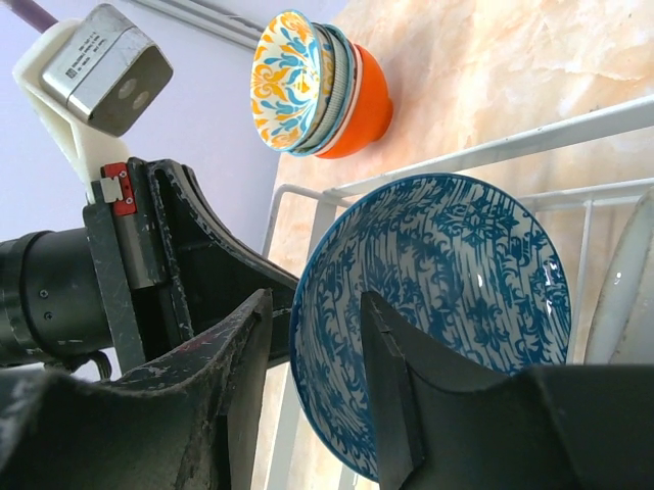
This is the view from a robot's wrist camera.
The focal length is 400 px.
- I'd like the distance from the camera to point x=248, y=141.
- Approximately 75.5 centimeters.
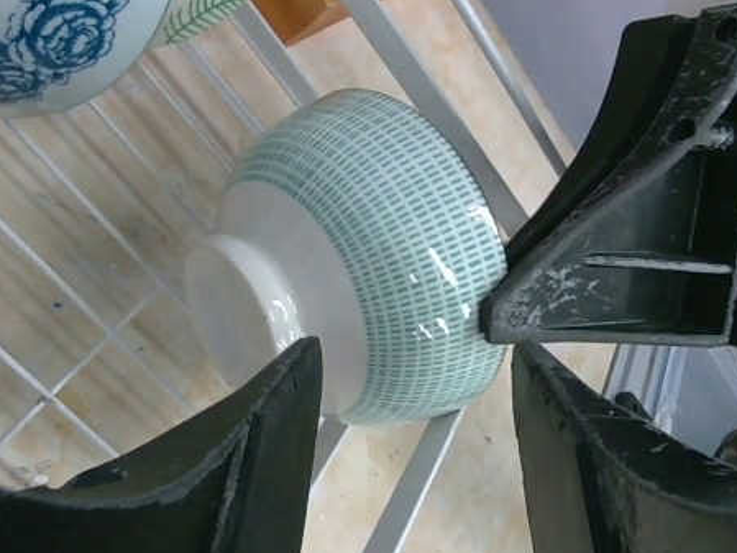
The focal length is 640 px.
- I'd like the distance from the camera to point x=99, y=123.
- Approximately 27.6 centimeters.
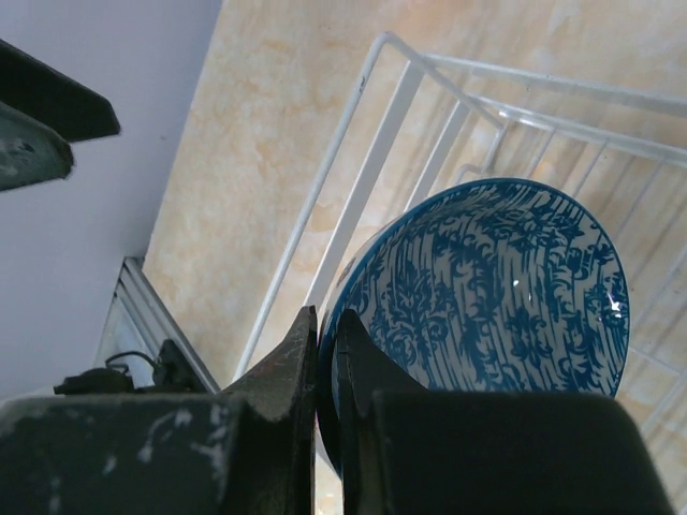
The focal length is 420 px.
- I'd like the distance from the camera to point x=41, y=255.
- Approximately 62.5 centimeters.
